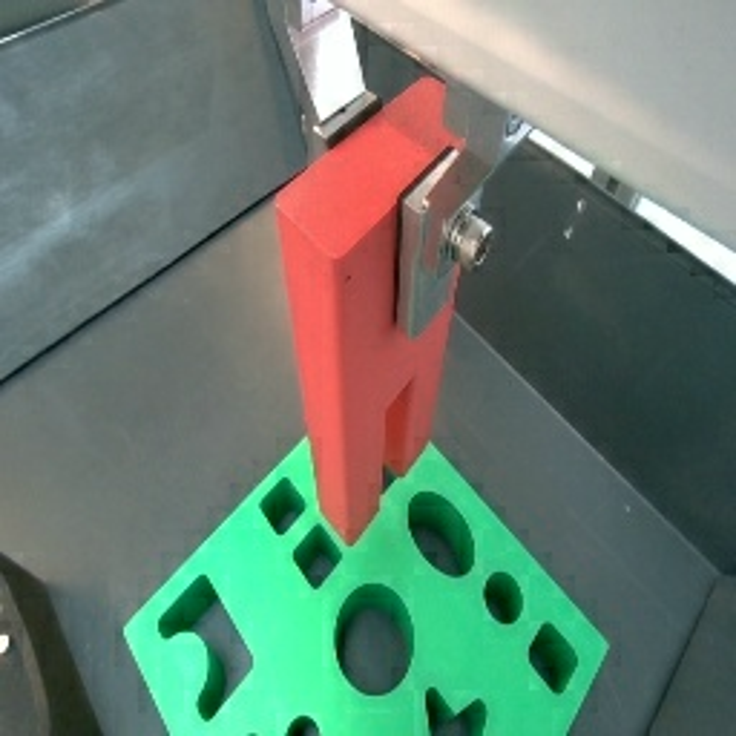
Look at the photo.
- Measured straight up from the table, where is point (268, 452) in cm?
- About 0.0 centimeters
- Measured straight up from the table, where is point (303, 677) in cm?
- About 5.0 centimeters
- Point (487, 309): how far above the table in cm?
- About 2.3 centimeters
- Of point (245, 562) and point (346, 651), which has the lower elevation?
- Point (346, 651)
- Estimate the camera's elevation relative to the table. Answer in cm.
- About 37.1 centimeters
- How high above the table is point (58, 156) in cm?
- About 9.2 centimeters
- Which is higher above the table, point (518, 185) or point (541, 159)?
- Point (541, 159)
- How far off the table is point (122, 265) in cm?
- About 1.7 centimeters
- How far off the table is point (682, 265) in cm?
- About 14.2 centimeters
